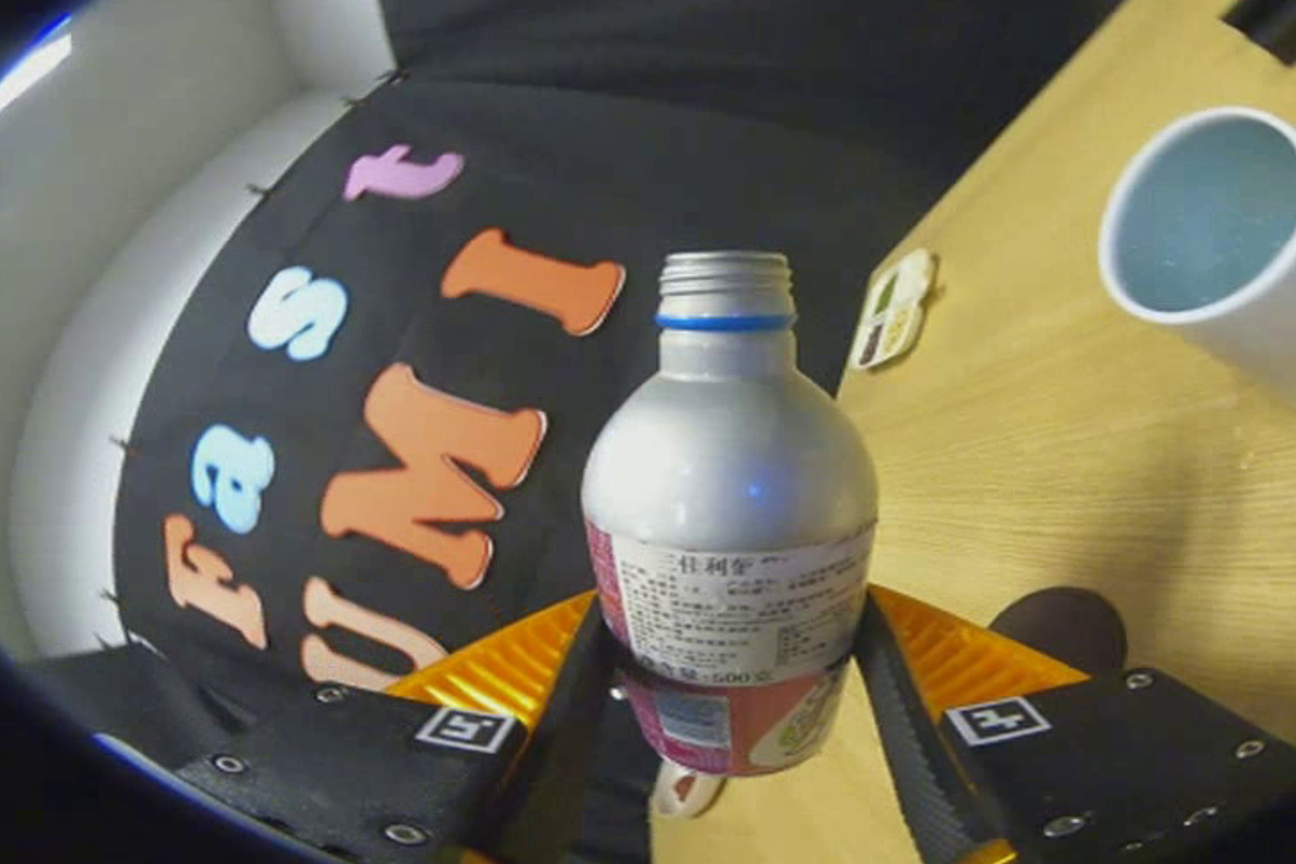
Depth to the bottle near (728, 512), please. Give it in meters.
0.10 meters
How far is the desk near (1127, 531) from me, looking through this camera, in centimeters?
19 centimeters
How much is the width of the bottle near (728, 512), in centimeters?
6 centimeters
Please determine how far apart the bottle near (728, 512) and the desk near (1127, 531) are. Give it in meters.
0.20 meters
